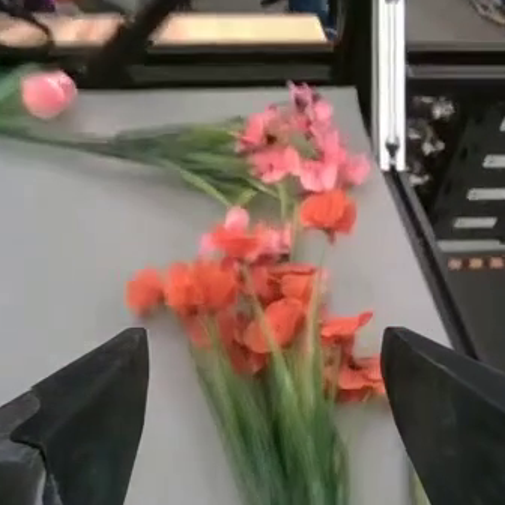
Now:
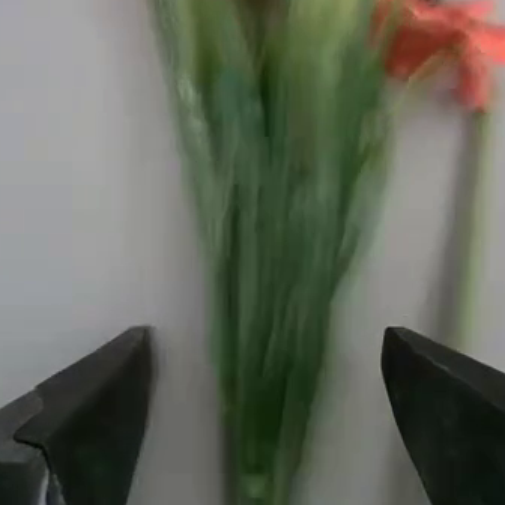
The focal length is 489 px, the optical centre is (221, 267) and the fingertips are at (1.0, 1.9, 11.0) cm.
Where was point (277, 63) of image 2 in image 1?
[281, 425]
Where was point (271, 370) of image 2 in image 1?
out of view
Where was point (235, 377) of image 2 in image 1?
out of view
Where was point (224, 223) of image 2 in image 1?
out of view
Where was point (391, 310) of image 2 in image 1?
out of view
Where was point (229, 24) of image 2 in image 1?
[250, 404]
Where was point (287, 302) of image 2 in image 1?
out of view
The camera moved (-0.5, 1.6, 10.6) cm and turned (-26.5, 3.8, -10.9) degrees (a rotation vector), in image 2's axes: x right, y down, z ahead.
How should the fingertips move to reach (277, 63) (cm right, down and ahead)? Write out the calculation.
Same point in image 1: (281, 425)
Lens distortion: small
Corrected for the turn = (281, 425) rotated by (26.5, -3.8, 10.9) degrees = (238, 199)
Parallax in y = 199 − 63 = 136 px
Pixels from centre = 199 − 267 = -68 px
Depth = (focal length × move down − pixels from centre × move ahead) ÷ parallax = (489 × 1.6 − (-68) × 10.6) ÷ 136 = (782.4 − (-720.8)) ÷ 136 = 1503.2 ÷ 136 = 11.1 cm
Right of the camera = (x − centre x) × depth ÷ focal length = (277 − 221) × 11.1 ÷ 489 = 1.3 cm
Down from the camera = (y − centre y) × depth ÷ focal length = (63 − 267) × 11.1 ÷ 489 = -4.6 cm
Offset = (right, down, depth) − fingertips = (1.3, -4.6, 11.1) − (1.0, 1.9, 11.0) = (0.3, -6.5, 0.1) cm
Would the fingertips close on that exact spot? no
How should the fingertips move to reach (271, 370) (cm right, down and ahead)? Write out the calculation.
Same point in image 1: out of view, so can't triangulate
Depth by eye ≈ 10.8 cm
Right of the camera = (x − centre x) × depth ÷ focal length = (271 − 221) × 10.8 ÷ 489 = 1.1 cm
Down from the camera = (y − centre y) × depth ÷ focal length = (370 − 267) × 10.8 ÷ 489 = 2.3 cm
Offset = (right, down, depth) − fingertips = (1.1, 2.3, 10.8) − (1.0, 1.9, 11.0) = (0.1, 0.4, -0.2) cm
Would the fingertips close on that exact spot? yes
